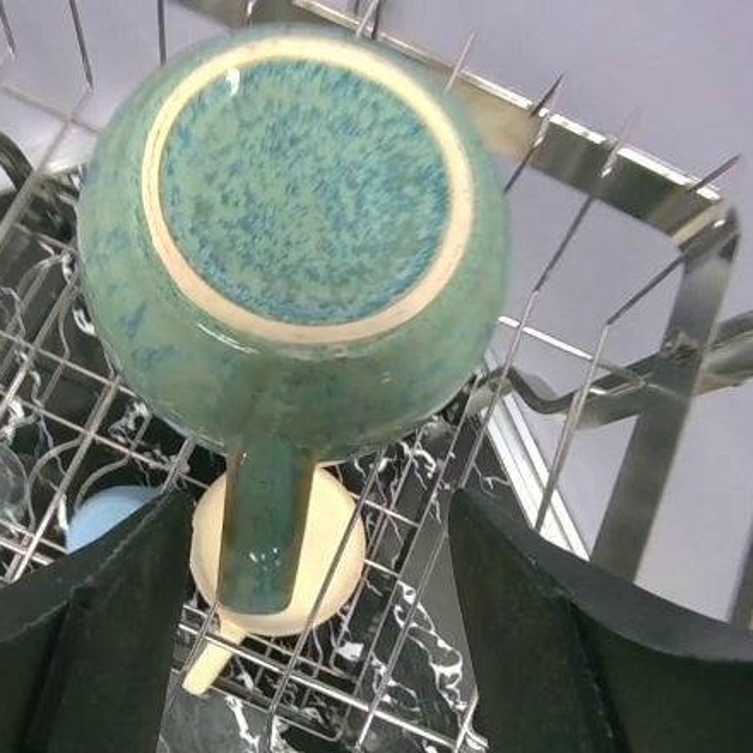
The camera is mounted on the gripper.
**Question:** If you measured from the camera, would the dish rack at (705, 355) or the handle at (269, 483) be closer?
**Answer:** the handle

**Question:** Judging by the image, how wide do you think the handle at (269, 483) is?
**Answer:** ~1.8 cm

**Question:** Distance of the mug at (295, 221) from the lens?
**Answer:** ~13.6 cm

